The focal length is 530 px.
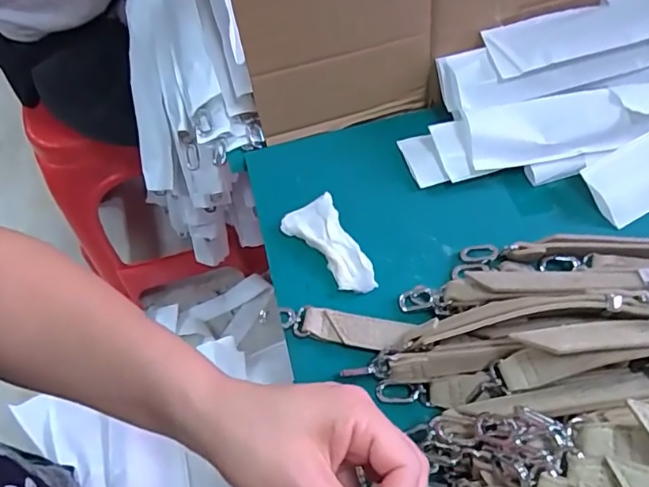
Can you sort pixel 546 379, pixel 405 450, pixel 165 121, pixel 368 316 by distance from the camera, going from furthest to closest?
1. pixel 165 121
2. pixel 368 316
3. pixel 546 379
4. pixel 405 450

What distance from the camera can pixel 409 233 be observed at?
444mm

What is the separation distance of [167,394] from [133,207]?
1262mm

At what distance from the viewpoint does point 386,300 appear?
0.416 m

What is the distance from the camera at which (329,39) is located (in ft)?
1.491

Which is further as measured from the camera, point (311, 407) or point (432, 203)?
point (432, 203)

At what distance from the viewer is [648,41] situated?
45.3cm

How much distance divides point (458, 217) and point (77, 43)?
1.862 ft

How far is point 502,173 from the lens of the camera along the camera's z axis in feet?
1.535

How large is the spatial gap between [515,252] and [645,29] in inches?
9.05

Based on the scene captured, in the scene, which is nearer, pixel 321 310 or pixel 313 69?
pixel 321 310

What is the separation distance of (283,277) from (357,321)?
77 mm

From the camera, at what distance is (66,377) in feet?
1.020

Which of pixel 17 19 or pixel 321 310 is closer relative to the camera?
pixel 321 310

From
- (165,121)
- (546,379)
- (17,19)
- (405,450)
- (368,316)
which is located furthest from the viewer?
(17,19)

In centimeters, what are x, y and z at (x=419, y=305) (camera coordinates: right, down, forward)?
(7.2, 4.7, 40.7)

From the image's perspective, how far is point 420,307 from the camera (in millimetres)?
406

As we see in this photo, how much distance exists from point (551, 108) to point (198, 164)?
37.7 cm

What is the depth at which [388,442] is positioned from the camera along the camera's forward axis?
9.82 inches

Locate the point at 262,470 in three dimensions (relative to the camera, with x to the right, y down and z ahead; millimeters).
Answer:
(-28, 102, 240)

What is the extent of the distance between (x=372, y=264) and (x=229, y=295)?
0.868 meters

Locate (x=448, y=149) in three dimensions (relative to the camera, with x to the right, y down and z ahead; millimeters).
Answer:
(111, -84, 477)

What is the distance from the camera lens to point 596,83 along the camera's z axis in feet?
1.545
